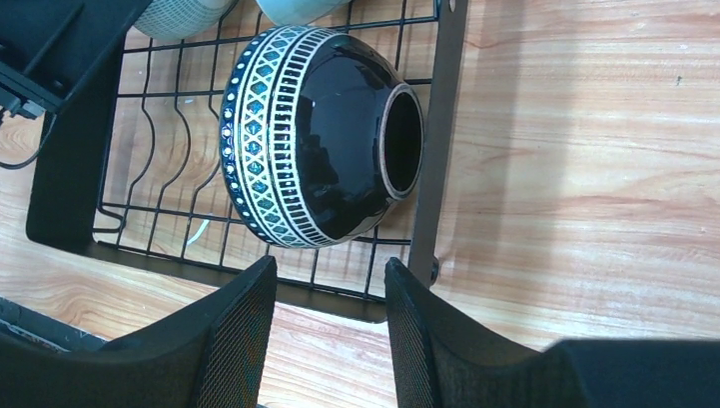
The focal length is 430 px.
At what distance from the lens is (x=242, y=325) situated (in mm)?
98

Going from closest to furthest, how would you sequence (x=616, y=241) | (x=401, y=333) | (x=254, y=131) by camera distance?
(x=401, y=333), (x=254, y=131), (x=616, y=241)

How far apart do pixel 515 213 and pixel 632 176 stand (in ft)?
0.190

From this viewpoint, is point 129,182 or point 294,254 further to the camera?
point 129,182

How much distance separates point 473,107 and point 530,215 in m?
0.070

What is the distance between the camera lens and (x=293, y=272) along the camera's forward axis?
0.291 m

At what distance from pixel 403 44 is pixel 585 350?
0.267 m

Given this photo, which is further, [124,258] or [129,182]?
[129,182]

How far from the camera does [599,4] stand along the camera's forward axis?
0.760 ft

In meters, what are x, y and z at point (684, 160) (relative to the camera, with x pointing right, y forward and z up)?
(0.156, 0.210, 0.021)

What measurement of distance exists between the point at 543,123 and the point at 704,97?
0.232 feet

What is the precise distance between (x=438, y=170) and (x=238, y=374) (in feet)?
0.499

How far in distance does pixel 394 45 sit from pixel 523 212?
0.132m

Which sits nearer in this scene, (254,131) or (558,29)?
(254,131)

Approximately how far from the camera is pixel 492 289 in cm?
23.9

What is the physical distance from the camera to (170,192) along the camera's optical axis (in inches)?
13.63

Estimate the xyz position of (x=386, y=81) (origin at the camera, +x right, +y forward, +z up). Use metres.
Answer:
(0.012, 0.188, 0.053)

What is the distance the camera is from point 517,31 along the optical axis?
0.247 metres

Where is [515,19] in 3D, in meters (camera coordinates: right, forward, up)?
(0.089, 0.249, 0.105)

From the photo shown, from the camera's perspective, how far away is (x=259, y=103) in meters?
0.169

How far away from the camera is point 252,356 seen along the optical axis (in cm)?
10.6

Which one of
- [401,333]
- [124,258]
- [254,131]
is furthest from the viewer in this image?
[124,258]

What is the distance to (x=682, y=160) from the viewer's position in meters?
0.210
